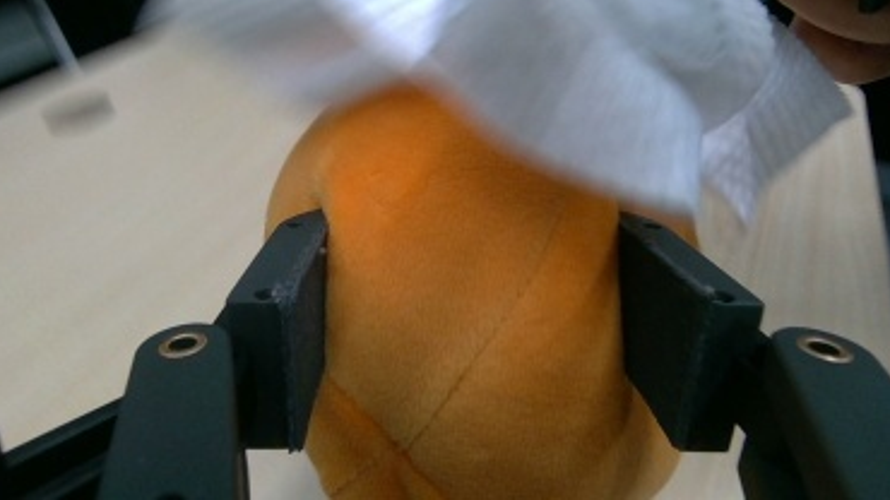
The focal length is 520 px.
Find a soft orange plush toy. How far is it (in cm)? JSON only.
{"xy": [479, 405], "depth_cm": 7.8}
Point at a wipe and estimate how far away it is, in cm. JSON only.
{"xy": [602, 42], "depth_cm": 8.9}
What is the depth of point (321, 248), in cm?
8.6
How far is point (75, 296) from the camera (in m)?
0.248
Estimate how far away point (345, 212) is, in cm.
8.8
